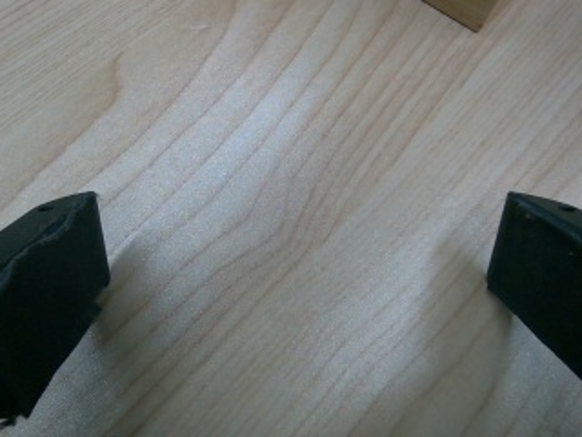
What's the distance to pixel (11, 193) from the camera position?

about 10.0 centimeters

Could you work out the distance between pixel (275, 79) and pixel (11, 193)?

about 8.0 centimeters

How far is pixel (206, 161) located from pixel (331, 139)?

about 3.5 centimeters

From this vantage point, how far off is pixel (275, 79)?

about 11.8 centimeters

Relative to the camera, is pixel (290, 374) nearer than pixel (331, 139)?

yes

